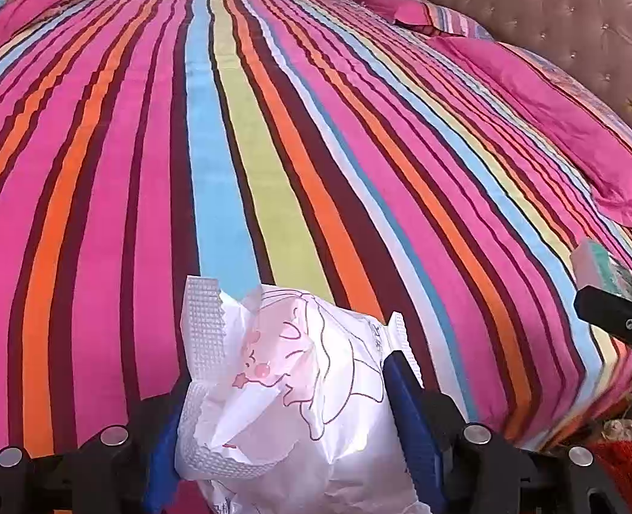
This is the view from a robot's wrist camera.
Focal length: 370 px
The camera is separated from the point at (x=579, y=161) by 0.527 m.
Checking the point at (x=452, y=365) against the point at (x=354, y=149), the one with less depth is the point at (x=452, y=365).
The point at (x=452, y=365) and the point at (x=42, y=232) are 0.252 m apart.
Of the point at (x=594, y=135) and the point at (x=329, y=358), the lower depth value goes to the point at (x=329, y=358).
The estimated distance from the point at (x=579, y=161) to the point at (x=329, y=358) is 0.666 m.
